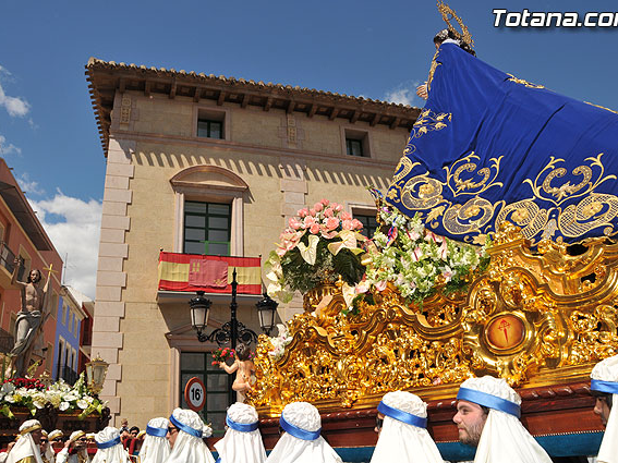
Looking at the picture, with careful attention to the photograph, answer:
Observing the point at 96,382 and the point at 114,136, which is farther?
the point at 114,136

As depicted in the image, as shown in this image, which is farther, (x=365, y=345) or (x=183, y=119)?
(x=183, y=119)

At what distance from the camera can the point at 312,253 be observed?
4.46m

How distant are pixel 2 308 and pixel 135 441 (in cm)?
1598

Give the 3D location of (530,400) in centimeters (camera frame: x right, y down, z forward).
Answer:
(104, 79, 248)

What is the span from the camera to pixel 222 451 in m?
4.06

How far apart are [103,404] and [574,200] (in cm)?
866

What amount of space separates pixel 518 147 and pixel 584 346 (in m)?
1.73

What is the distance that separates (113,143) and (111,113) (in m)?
1.16

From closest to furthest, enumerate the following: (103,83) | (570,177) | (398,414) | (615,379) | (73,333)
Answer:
(615,379), (398,414), (570,177), (103,83), (73,333)

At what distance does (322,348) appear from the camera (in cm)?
392

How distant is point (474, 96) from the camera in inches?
183

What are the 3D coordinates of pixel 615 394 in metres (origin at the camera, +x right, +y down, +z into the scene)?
(1.14, 0.61, 1.98)

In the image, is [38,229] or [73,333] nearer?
[38,229]

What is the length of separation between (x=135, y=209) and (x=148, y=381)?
201 inches

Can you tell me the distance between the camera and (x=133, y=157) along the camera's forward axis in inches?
645

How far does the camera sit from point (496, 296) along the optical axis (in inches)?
113

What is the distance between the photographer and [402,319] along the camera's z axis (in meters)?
3.37

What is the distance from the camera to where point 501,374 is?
8.79ft

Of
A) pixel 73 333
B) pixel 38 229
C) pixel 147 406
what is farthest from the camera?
pixel 73 333

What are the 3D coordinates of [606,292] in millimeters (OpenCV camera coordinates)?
(1400, 287, 2493)

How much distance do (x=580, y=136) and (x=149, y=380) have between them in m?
13.4

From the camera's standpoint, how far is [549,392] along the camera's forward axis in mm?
2401
